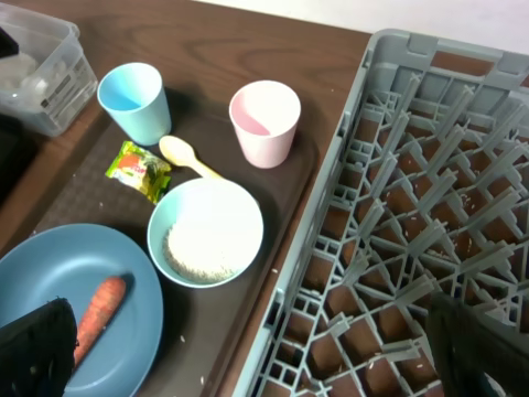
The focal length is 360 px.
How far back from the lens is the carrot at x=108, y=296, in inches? 14.4
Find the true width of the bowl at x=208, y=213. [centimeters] 12.1
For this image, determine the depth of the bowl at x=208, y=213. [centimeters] 41.1
